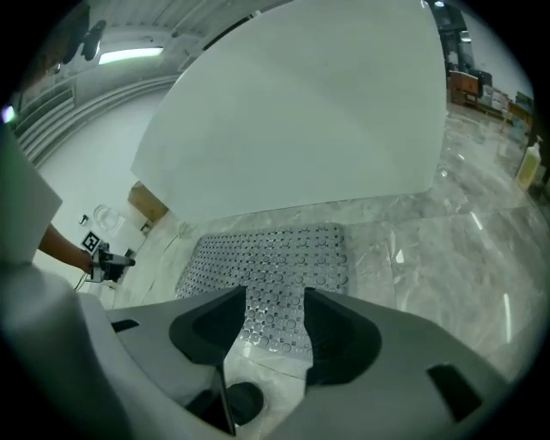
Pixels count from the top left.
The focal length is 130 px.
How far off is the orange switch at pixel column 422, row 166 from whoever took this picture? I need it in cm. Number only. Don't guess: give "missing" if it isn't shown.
missing
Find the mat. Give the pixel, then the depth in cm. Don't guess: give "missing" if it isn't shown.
column 276, row 263, 38.0 centimetres
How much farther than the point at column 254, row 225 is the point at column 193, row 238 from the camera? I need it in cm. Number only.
16.5
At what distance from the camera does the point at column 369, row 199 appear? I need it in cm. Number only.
38.8
